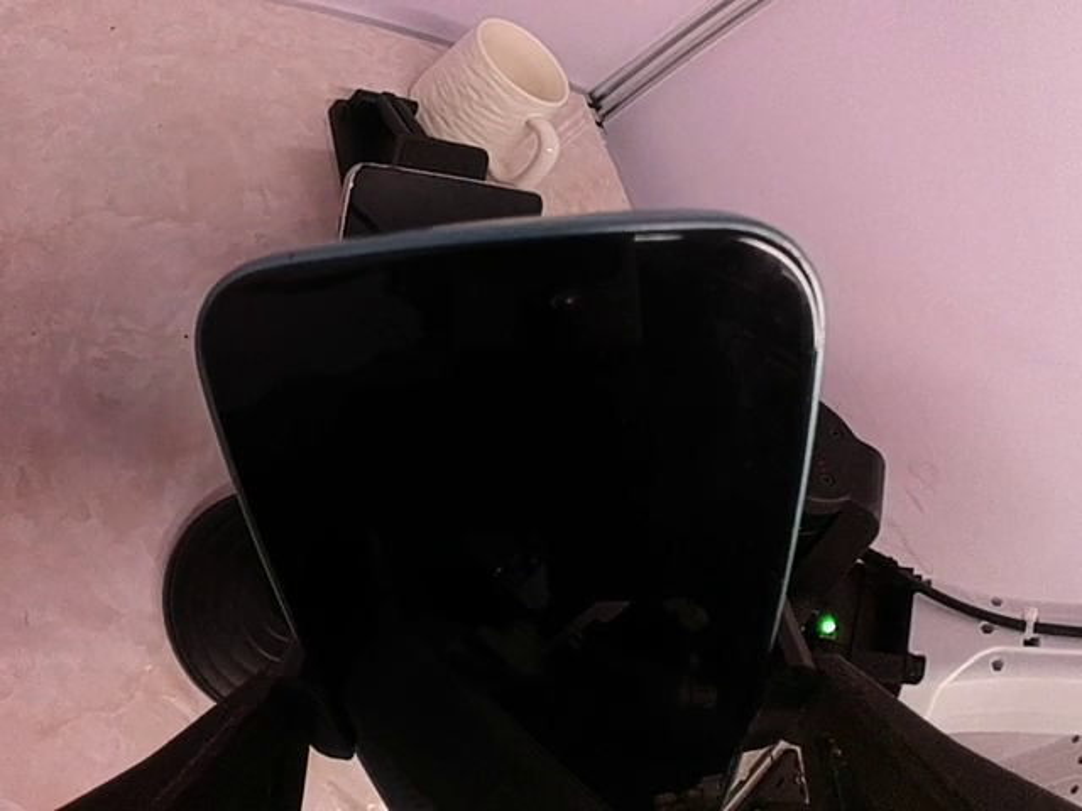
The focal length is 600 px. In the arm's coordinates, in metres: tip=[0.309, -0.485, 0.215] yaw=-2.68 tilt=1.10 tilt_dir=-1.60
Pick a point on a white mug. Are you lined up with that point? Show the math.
White mug: at (494, 92)
Going straight down, the gripper lands at: (540, 701)
Error right in the picture ~ 0.070 m (measured parallel to the ground, though from here the point appears left of the landing spot)
Error up in the picture ~ 0.364 m
Picture right, in the arm's axes = (cos(yaw), sin(yaw)) = (cos(-2.68), sin(-2.68)) = (-0.895, -0.445)
Picture up, in the arm's axes = (-sin(yaw), cos(yaw)) = (0.445, -0.895)
Move = error right * picture right + error up * picture up = 0.070 * (-0.895, -0.445) + 0.364 * (0.445, -0.895) = (0.099, -0.357) m
New position = tip + move = (0.309, -0.485) + (0.099, -0.357) = (0.408, -0.842) m
Distance to move = sqrt(0.099**2 + (-0.357)**2) = 0.370 m
Lined up (within 0.02 m)? 0.370 >= 0.02, so no
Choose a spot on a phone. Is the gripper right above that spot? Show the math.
Phone: at (516, 443)
Going straight down, the gripper lands at: (540, 701)
Error right in the picture ~ -0.026 m
Error up in the picture ~ 0.033 m
Picture right, in the arm's axes = (cos(yaw), sin(yaw)) = (cos(-2.68), sin(-2.68)) = (-0.895, -0.445)
Picture up, in the arm's axes = (-sin(yaw), cos(yaw)) = (0.445, -0.895)
Move = error right * picture right + error up * picture up = -0.026 * (-0.895, -0.445) + 0.033 * (0.445, -0.895) = (0.038, -0.018) m
New position = tip + move = (0.309, -0.485) + (0.038, -0.018) = (0.347, -0.503) m
Distance to move = sqrt(0.038**2 + (-0.018)**2) = 0.042 m
Lined up (within 0.02 m)? 0.042 >= 0.02, so no
